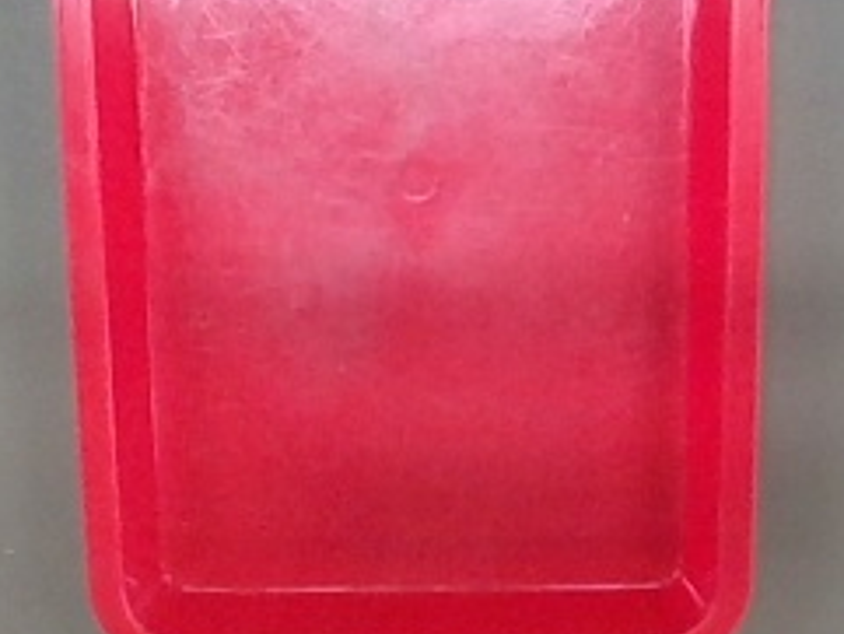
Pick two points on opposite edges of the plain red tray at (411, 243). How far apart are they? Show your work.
True size ≈ 26.5 cm
Opposite edges: (68, 245), (761, 238)
Apparent size = √((761 − 68)² + (245 − 238)²) = 693 px
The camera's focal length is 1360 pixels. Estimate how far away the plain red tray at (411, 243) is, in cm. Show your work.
Distance = focal length × true size ÷ apparent size = 1360 × 26.5 ÷ 693 = 52.0 cm
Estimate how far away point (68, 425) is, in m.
0.560
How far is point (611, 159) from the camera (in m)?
0.540
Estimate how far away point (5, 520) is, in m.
0.567
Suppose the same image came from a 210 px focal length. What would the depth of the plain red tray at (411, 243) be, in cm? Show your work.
Distance = focal length × true size ÷ apparent size = 210 × 26.5 ÷ 693 = 8.0 cm
